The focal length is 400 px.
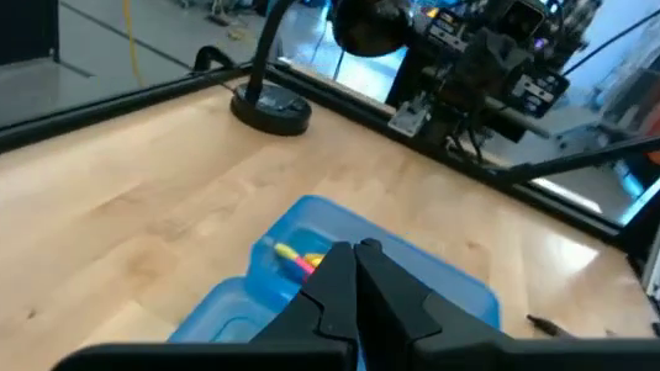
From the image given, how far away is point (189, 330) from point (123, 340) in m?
0.043

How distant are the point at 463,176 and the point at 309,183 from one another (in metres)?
0.314

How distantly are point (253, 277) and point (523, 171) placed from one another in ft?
1.771

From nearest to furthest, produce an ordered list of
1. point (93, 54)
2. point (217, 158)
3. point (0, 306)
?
point (0, 306)
point (217, 158)
point (93, 54)

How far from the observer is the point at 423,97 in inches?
31.10

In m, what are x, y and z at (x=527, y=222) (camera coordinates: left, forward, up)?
(-0.305, 0.631, -0.057)

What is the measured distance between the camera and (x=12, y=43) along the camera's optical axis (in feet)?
6.346

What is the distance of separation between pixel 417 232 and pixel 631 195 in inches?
139.25

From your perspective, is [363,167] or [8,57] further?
[8,57]

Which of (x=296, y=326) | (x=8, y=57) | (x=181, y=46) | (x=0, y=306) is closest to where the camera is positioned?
(x=296, y=326)

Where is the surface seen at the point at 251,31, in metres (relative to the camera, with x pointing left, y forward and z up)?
(0.736, 3.670, 1.432)

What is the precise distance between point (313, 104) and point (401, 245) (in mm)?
414

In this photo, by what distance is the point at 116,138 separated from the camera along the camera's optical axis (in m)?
0.450

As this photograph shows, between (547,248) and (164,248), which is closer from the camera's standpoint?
(164,248)

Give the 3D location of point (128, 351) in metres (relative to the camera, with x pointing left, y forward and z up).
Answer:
(0.018, 0.035, -0.015)

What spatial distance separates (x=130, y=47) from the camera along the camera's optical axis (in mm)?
2546

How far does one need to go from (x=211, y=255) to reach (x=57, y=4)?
95.91 inches

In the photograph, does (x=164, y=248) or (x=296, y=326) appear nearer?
(x=296, y=326)

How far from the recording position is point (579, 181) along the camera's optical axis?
305.1cm

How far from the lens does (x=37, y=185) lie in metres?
0.351

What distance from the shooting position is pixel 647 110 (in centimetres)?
329.8

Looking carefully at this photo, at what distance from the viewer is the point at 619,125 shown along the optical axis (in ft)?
11.276

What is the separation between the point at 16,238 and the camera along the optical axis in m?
0.299
